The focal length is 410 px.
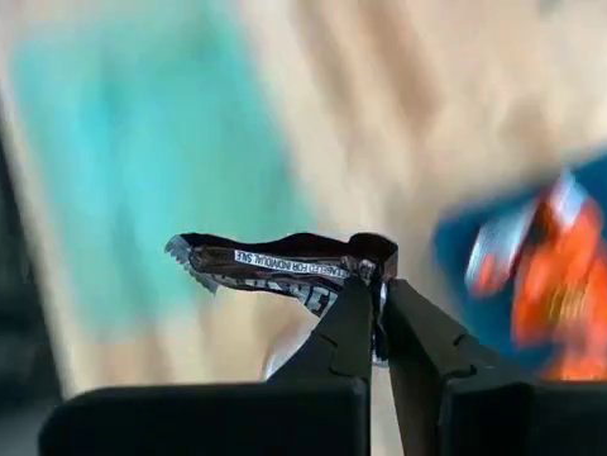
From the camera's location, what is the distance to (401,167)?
355 millimetres

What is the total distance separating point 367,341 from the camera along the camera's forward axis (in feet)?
0.233

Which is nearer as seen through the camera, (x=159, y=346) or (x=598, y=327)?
(x=598, y=327)

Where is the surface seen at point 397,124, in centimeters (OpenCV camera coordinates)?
(8.5, -9.2, 36.1)

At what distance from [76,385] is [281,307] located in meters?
0.200

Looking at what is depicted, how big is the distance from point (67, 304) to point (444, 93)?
395 mm

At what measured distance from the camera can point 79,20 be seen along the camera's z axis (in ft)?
1.450

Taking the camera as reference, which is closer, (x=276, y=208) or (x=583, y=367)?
(x=583, y=367)

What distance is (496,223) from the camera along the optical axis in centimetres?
31.6

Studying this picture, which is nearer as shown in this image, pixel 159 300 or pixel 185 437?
pixel 185 437

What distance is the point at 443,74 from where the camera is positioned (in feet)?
1.175

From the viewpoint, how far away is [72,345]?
0.395 meters

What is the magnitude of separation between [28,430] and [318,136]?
1.191ft

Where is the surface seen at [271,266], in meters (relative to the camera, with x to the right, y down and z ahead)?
(-0.009, 0.012, 0.126)

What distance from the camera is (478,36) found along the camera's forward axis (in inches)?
14.01

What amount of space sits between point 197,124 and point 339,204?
0.157 m

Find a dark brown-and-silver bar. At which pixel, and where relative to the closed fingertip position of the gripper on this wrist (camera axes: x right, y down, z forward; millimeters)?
[276,264], offset (-30, -8, 17)

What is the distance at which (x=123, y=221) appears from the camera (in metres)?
0.402
